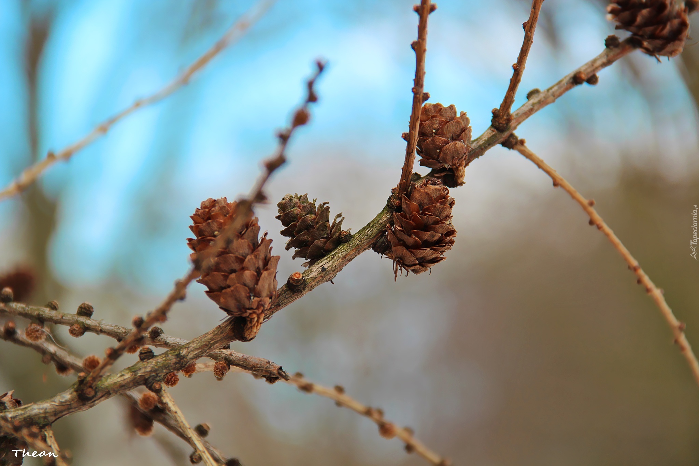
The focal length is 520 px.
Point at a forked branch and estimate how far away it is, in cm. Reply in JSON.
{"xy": [221, 239], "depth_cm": 10.5}
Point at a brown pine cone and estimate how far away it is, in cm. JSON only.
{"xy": [236, 265], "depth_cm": 13.6}
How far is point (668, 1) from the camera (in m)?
0.160
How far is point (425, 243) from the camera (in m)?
0.150
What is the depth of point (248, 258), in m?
0.136
